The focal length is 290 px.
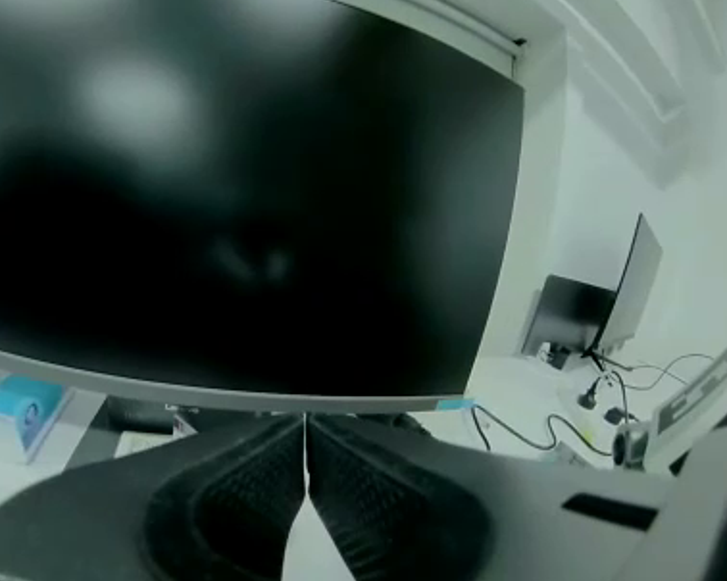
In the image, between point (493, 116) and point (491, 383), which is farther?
point (491, 383)

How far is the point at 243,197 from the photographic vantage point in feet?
0.544

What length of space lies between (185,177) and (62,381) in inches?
7.09

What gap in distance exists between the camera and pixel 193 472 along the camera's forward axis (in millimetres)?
55

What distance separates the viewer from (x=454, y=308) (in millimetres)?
253

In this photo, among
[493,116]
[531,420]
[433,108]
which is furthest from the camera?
[531,420]

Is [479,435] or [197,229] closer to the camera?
[197,229]

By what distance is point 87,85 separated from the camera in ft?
0.346

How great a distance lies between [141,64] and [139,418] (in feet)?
1.061

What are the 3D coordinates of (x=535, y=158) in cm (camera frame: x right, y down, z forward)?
(54.3, -39.0, 81.8)

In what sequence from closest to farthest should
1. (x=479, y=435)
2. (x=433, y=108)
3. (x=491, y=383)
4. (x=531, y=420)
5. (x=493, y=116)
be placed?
(x=433, y=108)
(x=493, y=116)
(x=479, y=435)
(x=531, y=420)
(x=491, y=383)

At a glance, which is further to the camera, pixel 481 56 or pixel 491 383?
pixel 481 56

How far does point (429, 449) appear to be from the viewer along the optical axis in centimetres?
7.9

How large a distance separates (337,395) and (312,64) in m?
0.245

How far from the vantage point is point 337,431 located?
9.2cm

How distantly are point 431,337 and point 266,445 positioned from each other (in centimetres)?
19.1

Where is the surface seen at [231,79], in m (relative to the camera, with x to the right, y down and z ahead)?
(-0.077, -0.134, 0.144)

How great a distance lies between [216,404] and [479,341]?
23.6 cm

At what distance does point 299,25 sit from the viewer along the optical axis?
5.93 inches

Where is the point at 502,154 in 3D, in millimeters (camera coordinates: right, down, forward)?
(127, -116, 239)

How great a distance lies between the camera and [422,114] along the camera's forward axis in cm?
20.0

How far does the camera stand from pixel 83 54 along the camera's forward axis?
3.84 inches
